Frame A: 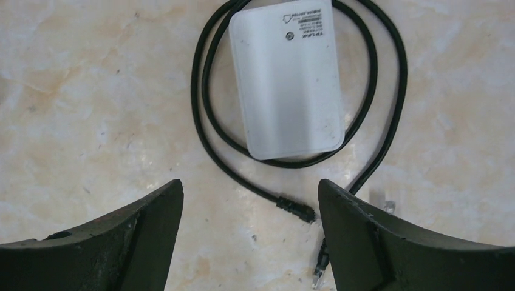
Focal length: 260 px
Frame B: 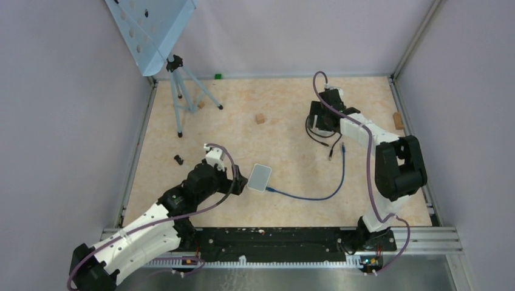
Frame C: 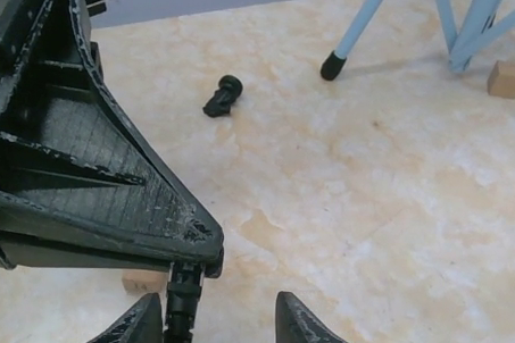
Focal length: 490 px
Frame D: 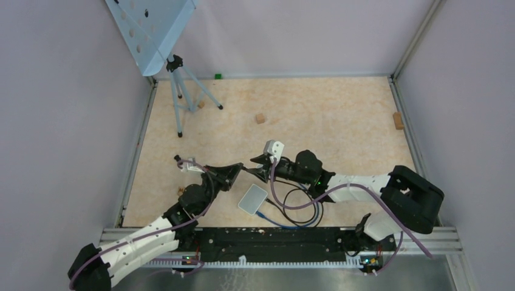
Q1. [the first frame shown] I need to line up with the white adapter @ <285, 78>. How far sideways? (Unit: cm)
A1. right 2.4

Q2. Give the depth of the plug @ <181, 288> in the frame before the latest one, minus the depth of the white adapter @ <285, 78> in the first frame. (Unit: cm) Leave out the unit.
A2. -2.5

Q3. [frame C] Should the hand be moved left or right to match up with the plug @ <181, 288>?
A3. left

